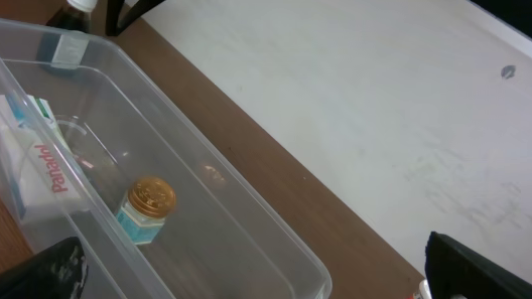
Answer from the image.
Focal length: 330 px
Going by the picture, should the shiny embossed gold lid be shifted right or left to make it less off-centre?
Answer: right
Which edge of the photo, right or left, is the shiny embossed gold lid nearer to?
Answer: left
